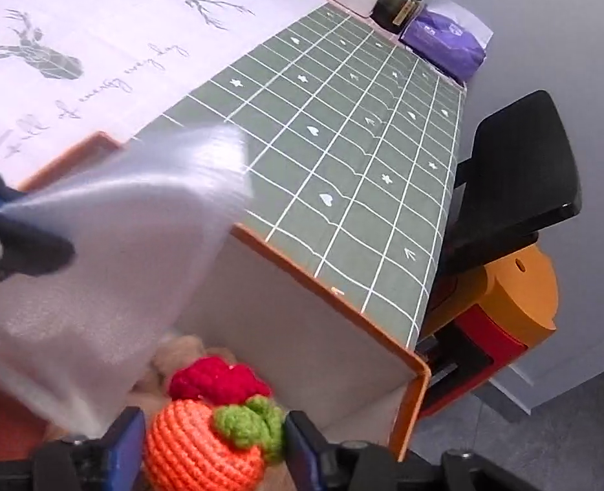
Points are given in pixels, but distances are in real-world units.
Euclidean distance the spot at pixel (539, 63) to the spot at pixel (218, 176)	93.8 cm
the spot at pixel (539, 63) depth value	85.7 cm
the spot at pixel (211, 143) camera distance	17.1 cm
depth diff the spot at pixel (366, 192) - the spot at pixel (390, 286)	6.9 cm
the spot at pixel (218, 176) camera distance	16.4 cm
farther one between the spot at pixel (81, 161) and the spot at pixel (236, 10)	the spot at pixel (236, 10)
